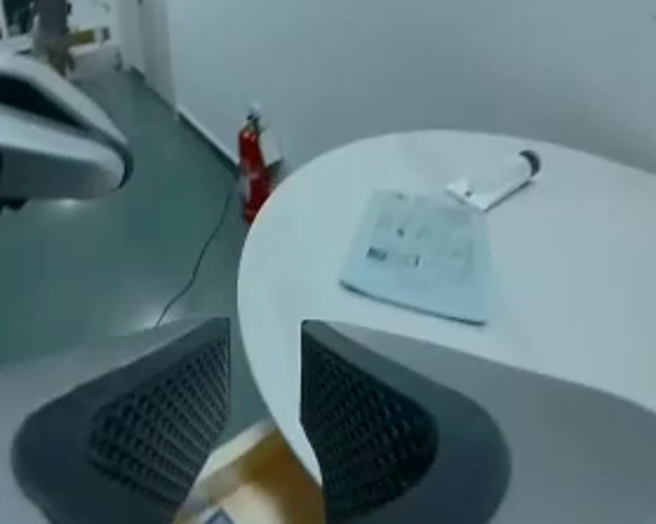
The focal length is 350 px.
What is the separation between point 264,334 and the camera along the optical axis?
0.796 feet

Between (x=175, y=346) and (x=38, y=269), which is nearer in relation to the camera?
(x=175, y=346)

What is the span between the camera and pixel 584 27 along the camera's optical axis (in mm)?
440

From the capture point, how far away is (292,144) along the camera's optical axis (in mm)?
1258

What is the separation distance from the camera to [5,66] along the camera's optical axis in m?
0.10

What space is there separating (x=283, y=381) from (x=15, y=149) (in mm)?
188

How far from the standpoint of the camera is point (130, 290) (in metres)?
1.24

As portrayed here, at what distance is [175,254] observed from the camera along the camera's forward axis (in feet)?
4.58

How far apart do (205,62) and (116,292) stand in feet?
4.17

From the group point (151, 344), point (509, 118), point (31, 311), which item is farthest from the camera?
point (31, 311)

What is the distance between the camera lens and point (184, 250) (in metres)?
1.42

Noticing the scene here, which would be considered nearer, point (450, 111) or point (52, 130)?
point (52, 130)

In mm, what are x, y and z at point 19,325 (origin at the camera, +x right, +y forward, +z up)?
(-1056, 1023, -301)

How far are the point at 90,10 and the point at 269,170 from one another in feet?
15.02

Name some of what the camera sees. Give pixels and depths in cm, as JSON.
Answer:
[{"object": "tube", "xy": [497, 186], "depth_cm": 36.9}]

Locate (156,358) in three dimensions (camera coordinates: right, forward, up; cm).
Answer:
(-4.1, 8.5, -2.6)

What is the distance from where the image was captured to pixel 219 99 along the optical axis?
1637mm

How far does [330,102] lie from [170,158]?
132.9cm
